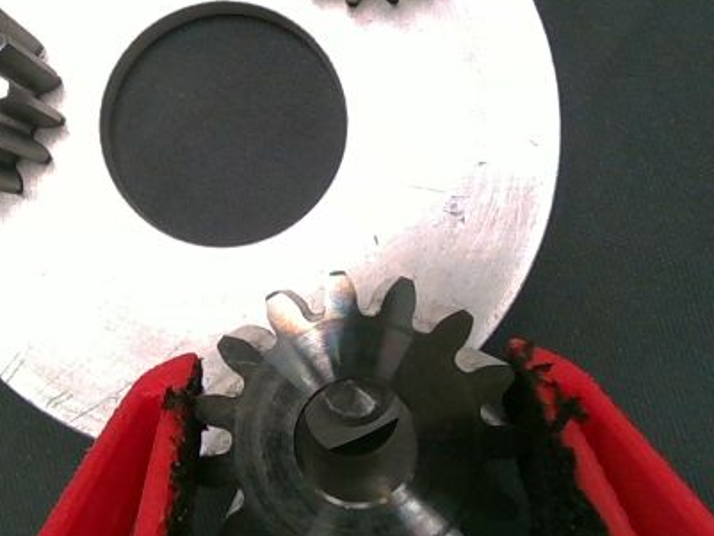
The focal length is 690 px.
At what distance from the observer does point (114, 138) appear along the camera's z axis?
0.143 metres

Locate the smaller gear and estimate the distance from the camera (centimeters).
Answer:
(353,463), 9.4 centimeters

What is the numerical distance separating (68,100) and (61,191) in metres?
0.019

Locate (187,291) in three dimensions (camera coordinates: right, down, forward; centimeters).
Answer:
(-3.5, 0.5, 14.1)

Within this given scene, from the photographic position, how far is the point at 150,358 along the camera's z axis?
14.0 cm

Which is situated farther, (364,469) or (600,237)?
(600,237)

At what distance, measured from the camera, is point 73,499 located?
0.227 feet

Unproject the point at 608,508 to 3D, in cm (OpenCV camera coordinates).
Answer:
(2.5, 2.3, 7.2)

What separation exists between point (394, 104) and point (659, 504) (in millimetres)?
93

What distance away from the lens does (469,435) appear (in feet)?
0.286

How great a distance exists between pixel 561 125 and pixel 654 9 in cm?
3.4

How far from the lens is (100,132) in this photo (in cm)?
13.8

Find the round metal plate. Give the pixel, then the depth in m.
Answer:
(465, 152), 0.144 m

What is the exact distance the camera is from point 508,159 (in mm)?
145

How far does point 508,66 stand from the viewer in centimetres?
14.4

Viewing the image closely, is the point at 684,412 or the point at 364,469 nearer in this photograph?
the point at 364,469

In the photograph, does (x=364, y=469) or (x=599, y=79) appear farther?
(x=599, y=79)

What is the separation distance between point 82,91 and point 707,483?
0.157 metres

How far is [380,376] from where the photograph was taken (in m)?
0.087
